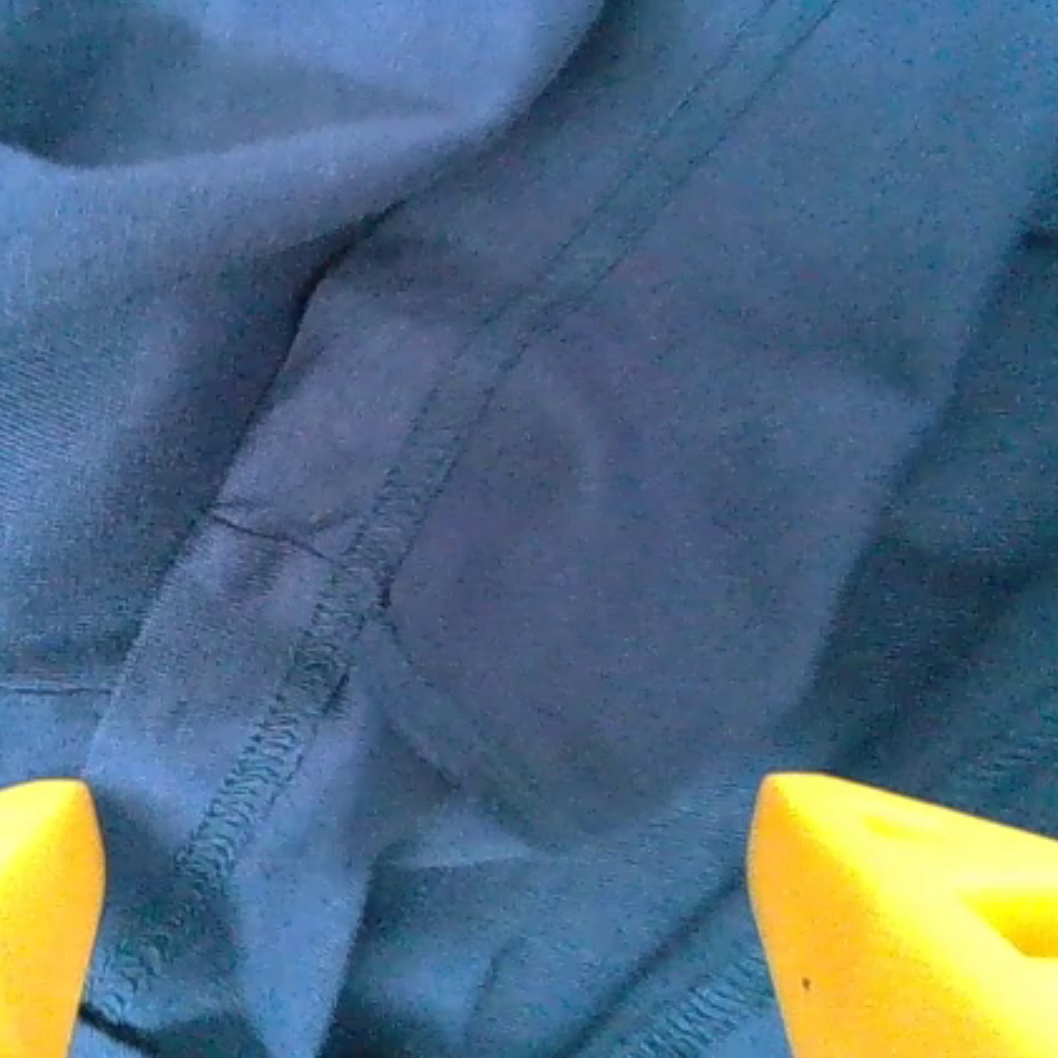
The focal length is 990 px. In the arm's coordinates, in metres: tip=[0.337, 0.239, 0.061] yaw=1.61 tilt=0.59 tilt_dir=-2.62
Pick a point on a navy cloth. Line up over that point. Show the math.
Navy cloth: pixel (234, 209)
Spot straight below the gripper: (478, 770)
Offset right in the picture ≈ -0.019 m
Offset up in the picture ≈ 0.062 m
Picture right, in the arm's axes = (cos(yaw), sin(yaw)) = (cos(1.61), sin(1.61)) = (-0.039, 0.999)
Picture up, in the arm's axes = (-sin(yaw), cos(yaw)) = (-0.999, -0.039)
Move = offset right × picture right + offset up × picture up = -0.019 × (-0.039, 0.999) + 0.062 × (-0.999, -0.039) = (-0.061, -0.021) m
New position = tip + move = (0.337, 0.239) + (-0.061, -0.021) = (0.276, 0.218) m
Distance to move = √((-0.061)² + (-0.021)²) = 0.065 m
Lined up before moving (within 0.02 m)? 0.065 ≥ 0.02, so no
